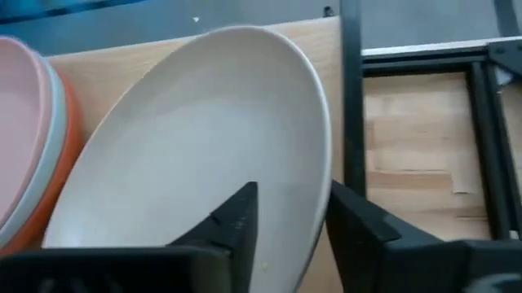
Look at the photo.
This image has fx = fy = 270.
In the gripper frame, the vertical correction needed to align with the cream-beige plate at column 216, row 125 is eight millimetres up.
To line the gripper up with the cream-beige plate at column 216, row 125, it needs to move forty-three millimetres to the left.
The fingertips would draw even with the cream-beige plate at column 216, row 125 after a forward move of seventy-one millimetres.
